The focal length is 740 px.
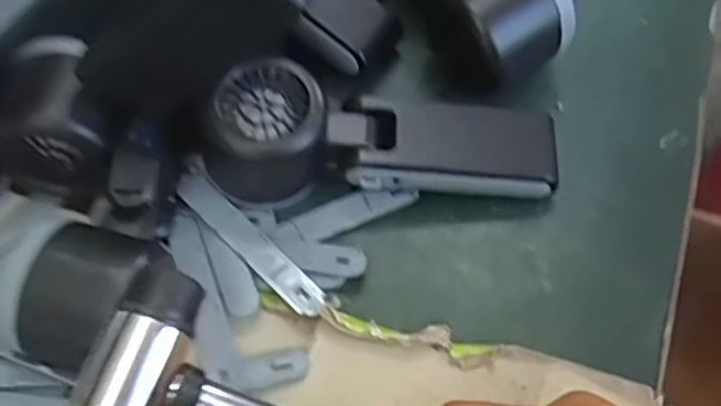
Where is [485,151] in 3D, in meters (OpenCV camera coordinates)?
(0.058, -0.024, 0.344)

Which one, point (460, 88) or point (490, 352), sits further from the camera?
point (460, 88)

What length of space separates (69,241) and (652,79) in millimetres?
299

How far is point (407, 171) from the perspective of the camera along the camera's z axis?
13.36 inches

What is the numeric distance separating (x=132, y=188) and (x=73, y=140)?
1.44 inches

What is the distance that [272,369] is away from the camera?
1.040ft

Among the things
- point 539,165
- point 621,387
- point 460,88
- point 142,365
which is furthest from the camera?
point 460,88

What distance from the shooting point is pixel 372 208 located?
35.8 centimetres

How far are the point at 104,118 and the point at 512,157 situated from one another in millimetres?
188

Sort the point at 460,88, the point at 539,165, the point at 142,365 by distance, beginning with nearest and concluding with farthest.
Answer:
1. the point at 142,365
2. the point at 539,165
3. the point at 460,88

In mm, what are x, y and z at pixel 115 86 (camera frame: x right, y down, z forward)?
(-110, -52, 331)

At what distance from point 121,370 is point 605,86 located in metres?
0.297

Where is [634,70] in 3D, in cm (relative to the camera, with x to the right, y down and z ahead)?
(14.6, -7.1, 39.5)

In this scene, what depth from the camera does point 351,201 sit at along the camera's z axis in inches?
14.06

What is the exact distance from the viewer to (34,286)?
29.2cm

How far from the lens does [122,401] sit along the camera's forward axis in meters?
0.196

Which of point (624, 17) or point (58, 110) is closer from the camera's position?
point (58, 110)

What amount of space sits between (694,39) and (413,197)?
0.177 m

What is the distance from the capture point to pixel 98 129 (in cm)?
33.5

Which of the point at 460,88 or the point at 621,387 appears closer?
the point at 621,387

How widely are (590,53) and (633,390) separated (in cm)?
18.3

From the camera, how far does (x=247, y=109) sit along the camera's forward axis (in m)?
0.325

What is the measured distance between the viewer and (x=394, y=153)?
33.6 cm
